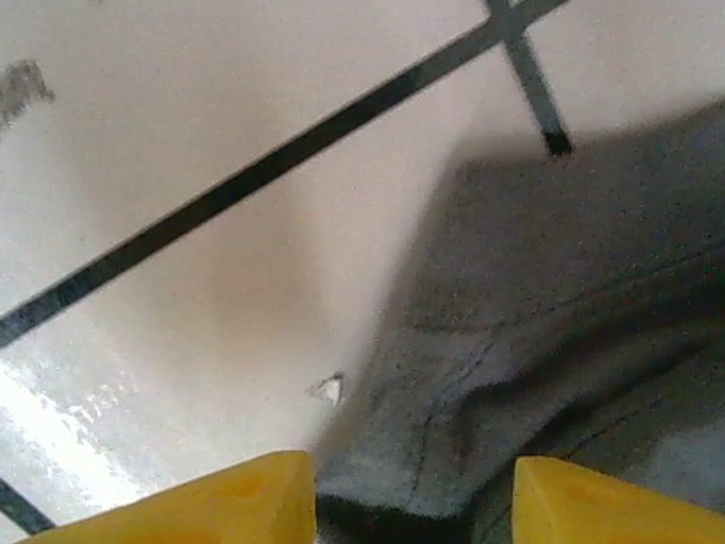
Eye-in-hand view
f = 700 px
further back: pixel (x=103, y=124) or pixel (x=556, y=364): pixel (x=556, y=364)
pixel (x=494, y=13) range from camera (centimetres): 10
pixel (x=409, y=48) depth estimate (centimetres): 10
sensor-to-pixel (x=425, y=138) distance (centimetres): 10
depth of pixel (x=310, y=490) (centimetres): 9
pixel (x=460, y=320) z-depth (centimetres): 11
